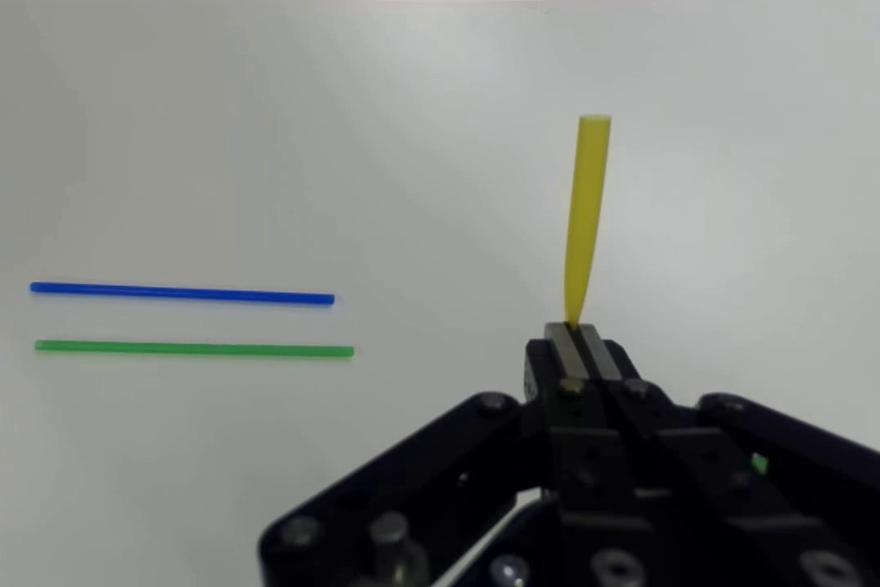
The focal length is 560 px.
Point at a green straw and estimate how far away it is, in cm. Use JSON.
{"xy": [193, 350], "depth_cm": 43.8}
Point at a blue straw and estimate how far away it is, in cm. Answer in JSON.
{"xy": [182, 294], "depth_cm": 45.4}
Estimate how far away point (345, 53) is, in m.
0.55
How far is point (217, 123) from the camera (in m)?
0.52
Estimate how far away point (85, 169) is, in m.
0.50
